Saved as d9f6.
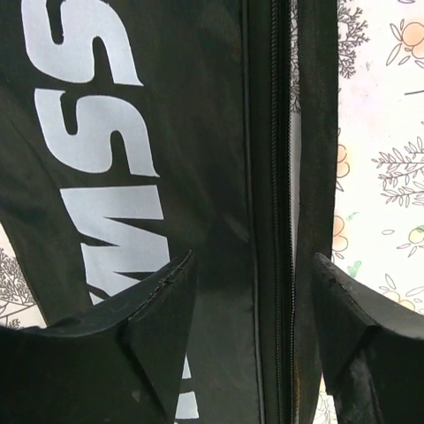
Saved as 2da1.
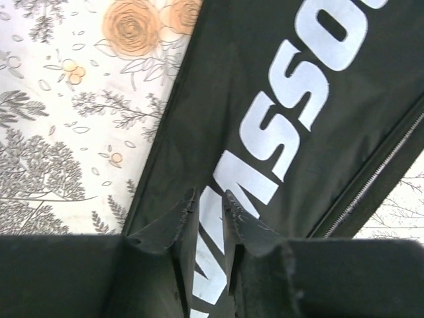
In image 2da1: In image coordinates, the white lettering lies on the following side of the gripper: right.
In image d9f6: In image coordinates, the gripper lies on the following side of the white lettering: right.
